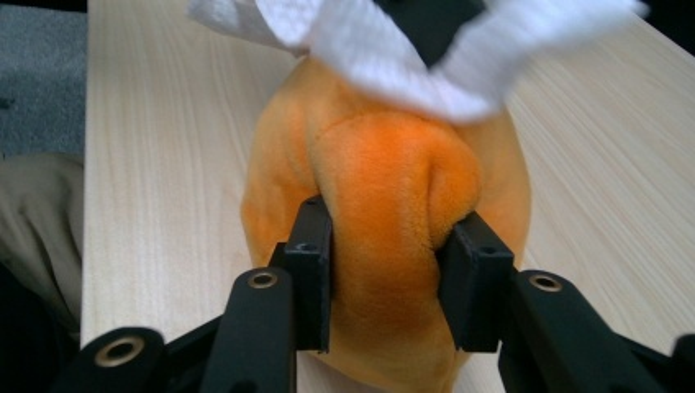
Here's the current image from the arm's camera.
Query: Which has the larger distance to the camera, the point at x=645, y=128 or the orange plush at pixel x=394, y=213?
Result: That would be the point at x=645, y=128.
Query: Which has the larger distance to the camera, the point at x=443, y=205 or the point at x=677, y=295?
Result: That would be the point at x=677, y=295.
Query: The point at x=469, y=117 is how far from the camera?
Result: Roughly 8.3 cm.
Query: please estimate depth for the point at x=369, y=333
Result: 9.1 cm or so.
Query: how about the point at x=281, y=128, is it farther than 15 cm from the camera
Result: No.
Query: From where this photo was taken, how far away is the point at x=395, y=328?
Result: 9.0 cm or so.
